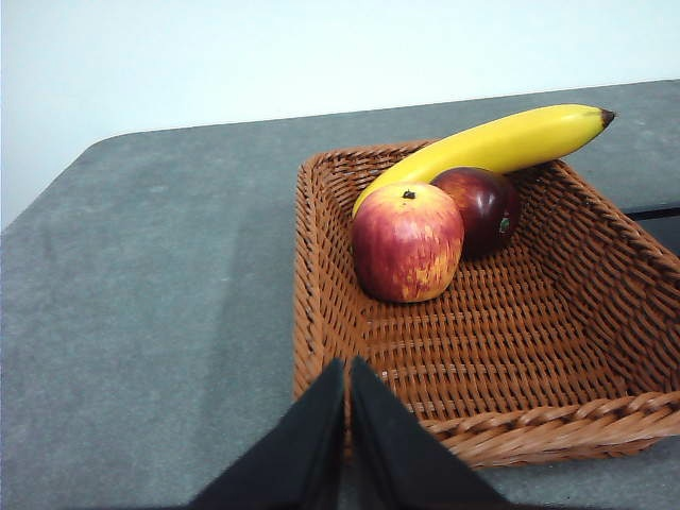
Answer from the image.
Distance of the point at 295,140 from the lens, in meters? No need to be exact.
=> about 0.62 meters
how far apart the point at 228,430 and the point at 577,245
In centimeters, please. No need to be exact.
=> about 24 centimeters
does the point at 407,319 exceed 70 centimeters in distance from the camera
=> no
